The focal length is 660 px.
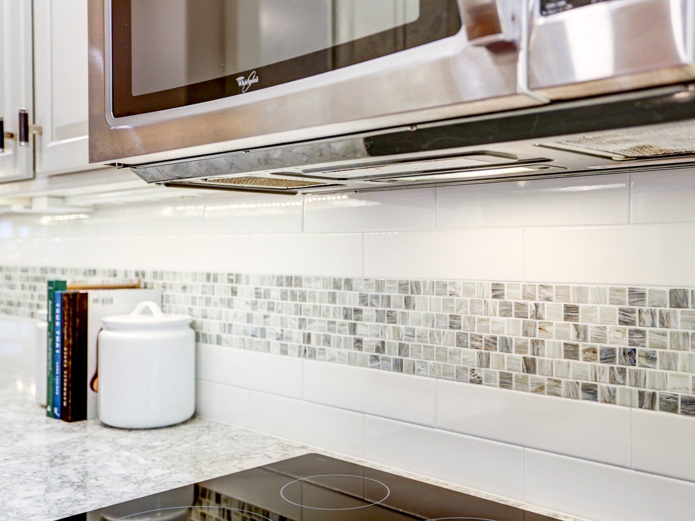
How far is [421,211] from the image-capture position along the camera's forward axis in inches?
42.6

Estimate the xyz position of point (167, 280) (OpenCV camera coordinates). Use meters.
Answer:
(-0.43, 0.05, 1.58)

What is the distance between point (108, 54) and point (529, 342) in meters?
0.73

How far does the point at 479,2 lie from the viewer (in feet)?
1.69

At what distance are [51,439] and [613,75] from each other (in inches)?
48.4

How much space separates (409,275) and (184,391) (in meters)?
0.61

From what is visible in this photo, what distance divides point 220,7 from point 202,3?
0.03 meters

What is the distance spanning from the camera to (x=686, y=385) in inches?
32.0

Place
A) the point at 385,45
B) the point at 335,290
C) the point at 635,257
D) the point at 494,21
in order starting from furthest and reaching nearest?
the point at 335,290
the point at 635,257
the point at 385,45
the point at 494,21

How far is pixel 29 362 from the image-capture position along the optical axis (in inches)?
79.0

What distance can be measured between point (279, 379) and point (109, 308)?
0.44m

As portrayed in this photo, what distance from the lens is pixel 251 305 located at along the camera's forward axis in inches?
54.5

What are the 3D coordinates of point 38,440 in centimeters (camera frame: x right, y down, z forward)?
(-60, 35, 130)

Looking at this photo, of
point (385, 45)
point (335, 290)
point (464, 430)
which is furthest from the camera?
point (335, 290)

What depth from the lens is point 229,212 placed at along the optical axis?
1428 mm

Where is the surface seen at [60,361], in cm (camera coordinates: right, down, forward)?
(-63, 22, 145)

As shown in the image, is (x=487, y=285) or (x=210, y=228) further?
(x=210, y=228)

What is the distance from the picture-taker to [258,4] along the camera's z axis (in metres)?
0.75

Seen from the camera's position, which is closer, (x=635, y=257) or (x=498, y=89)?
(x=498, y=89)

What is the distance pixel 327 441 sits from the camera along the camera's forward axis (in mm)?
1236

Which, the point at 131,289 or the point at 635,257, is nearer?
the point at 635,257

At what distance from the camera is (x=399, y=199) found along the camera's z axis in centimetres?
111

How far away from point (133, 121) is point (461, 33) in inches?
20.8
